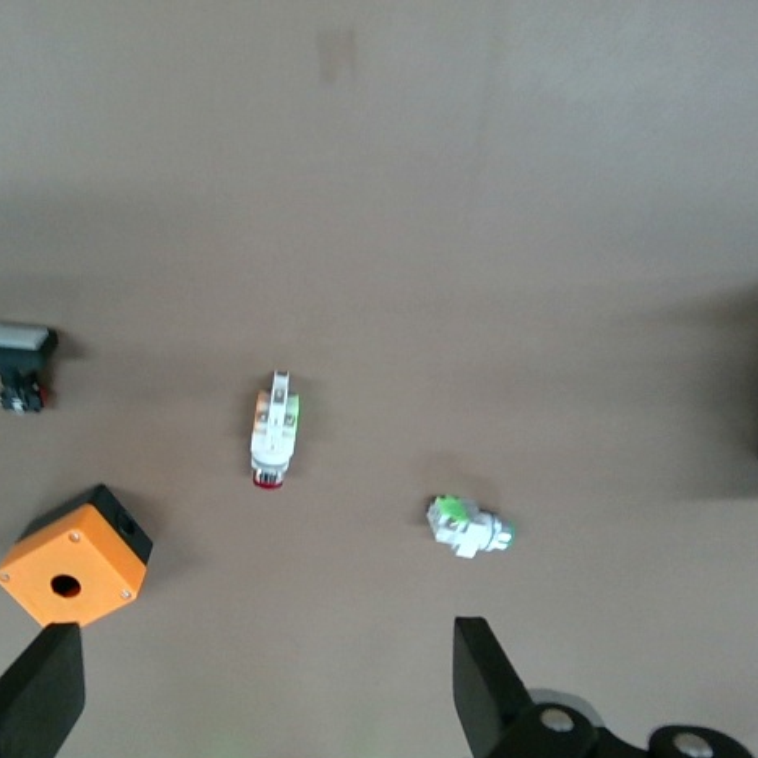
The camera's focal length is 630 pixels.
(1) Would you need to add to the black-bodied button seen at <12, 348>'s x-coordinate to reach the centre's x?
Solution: Yes.
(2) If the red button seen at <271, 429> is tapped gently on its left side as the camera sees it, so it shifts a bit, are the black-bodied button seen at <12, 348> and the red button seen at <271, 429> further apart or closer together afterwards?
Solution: Further apart.
